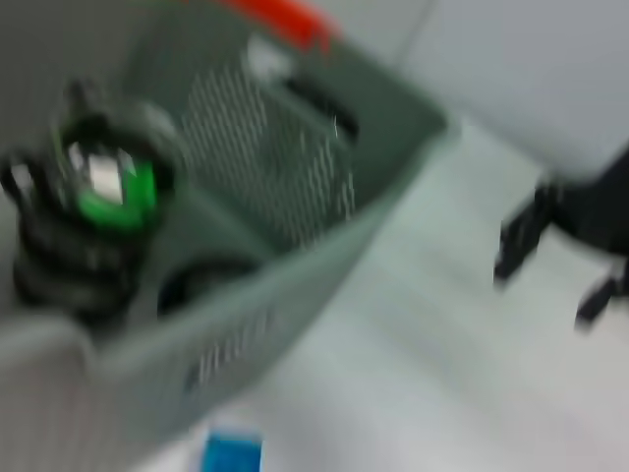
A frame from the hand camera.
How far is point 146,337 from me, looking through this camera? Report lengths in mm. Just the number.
201
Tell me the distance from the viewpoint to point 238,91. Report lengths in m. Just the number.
0.461
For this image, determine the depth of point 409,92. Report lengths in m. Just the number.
0.385
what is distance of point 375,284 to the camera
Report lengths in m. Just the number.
0.520
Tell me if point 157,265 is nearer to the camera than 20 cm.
no
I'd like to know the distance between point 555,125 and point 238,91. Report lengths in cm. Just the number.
56.9
